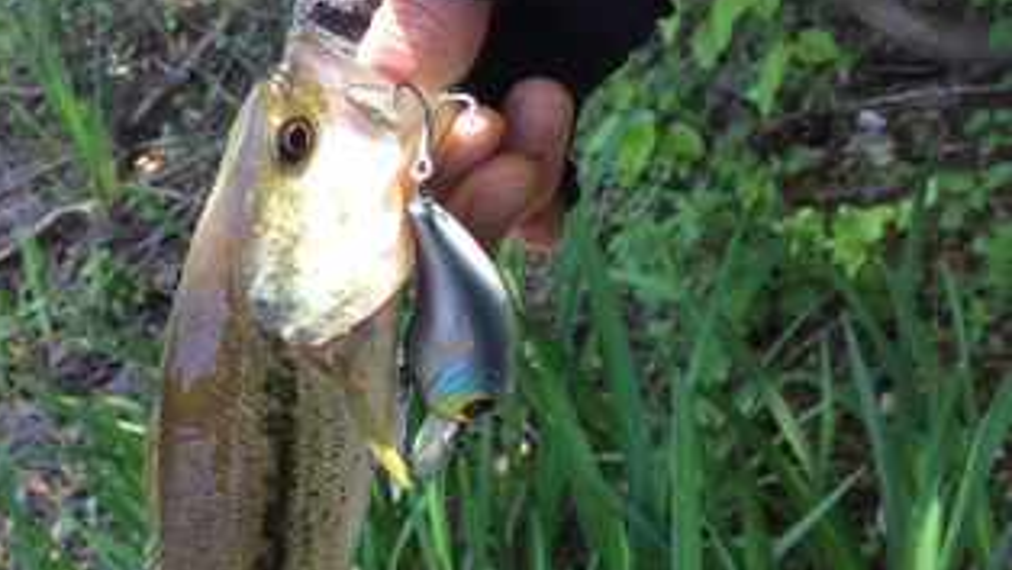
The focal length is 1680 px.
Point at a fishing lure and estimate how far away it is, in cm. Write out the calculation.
Position in the image: (452, 320)
Edges: (443, 101), (443, 462)
Apparent size = 462 - 101 = 361 px
Physical size ≈ 8.5 cm
Distance = focal length · physical size / apparent size = 1680 · 8.5 / 361 = 39.6 cm
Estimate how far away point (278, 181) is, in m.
0.396
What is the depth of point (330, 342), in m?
0.392
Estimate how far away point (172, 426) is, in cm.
40.0
